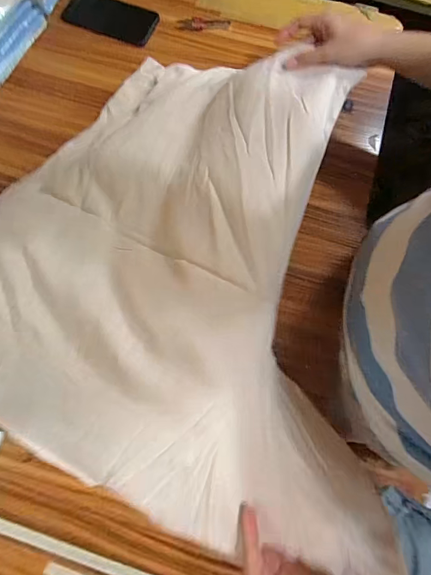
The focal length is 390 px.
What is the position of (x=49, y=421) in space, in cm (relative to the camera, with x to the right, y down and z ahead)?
(-18.7, 13.5, 53.2)

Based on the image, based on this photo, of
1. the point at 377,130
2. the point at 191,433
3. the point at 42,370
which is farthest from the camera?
the point at 377,130

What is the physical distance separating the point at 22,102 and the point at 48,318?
0.381 meters

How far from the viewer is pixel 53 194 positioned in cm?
57.4

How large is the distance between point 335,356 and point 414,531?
0.493 m

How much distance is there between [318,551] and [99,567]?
0.281 meters

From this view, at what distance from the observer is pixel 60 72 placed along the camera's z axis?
627 millimetres

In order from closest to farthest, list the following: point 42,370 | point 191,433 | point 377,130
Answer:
point 191,433
point 42,370
point 377,130

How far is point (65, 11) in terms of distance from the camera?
2.039 feet

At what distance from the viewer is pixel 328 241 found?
0.585 metres

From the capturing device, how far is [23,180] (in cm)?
58.2

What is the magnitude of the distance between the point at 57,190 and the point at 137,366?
28.3 centimetres

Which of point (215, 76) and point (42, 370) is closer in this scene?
point (42, 370)

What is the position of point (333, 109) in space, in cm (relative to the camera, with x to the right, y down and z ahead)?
(16.7, -25.3, 48.4)

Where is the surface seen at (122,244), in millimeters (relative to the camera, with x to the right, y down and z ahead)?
(-125, -72, 549)

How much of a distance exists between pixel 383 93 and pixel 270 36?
231mm

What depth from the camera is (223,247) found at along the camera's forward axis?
0.491 metres

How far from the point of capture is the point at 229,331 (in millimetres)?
486

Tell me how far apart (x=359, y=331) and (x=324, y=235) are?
178 mm

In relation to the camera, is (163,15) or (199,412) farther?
(163,15)

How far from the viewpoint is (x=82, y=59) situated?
2.057ft

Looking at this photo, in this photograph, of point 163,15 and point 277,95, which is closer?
point 277,95

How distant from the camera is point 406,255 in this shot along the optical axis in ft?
1.175
